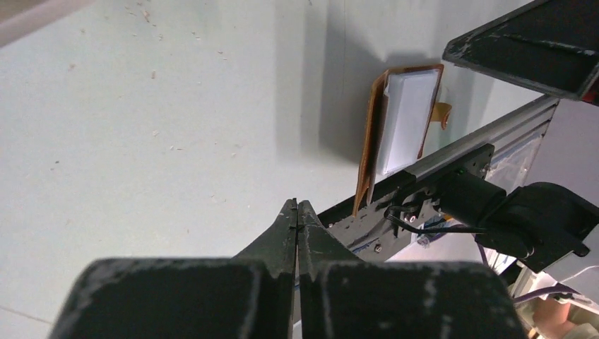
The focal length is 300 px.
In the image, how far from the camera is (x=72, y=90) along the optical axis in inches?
5.78

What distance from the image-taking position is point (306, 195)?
27.3 cm

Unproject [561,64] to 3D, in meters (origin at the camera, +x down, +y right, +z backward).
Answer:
(-0.059, 0.146, -0.169)

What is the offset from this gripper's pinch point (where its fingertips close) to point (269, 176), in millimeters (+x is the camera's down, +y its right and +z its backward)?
(-14, -24, -91)

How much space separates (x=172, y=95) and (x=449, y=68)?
274 millimetres

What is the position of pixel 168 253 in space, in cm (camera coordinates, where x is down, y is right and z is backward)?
(6.0, -9.6, -21.8)

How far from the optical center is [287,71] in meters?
0.21

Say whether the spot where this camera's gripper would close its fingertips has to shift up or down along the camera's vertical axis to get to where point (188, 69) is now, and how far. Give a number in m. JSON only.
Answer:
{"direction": "up", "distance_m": 0.076}

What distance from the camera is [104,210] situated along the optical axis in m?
0.18

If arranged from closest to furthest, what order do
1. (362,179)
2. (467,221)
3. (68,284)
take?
(68,284), (362,179), (467,221)

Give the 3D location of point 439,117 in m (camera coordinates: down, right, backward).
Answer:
(-0.057, 0.150, -0.331)

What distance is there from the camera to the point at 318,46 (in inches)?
8.43

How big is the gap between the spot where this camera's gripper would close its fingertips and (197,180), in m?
0.09

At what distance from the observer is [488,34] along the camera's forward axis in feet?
0.62

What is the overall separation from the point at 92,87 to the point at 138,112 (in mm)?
24

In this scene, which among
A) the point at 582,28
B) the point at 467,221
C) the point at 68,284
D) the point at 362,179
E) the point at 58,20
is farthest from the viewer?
the point at 467,221

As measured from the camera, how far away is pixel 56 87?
0.14 metres

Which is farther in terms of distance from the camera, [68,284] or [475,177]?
[475,177]

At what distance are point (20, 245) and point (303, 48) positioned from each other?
0.664ft

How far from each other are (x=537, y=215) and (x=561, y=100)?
0.35 metres

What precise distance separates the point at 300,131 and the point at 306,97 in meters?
0.03

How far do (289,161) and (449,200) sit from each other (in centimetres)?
24.3

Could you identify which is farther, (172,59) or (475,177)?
(475,177)

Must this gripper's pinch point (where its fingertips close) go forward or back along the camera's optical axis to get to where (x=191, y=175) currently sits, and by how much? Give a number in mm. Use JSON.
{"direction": "forward", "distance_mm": 52}

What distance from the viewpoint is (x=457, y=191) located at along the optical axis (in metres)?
0.38

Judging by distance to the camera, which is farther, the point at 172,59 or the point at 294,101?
the point at 294,101

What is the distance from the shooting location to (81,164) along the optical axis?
0.533 ft
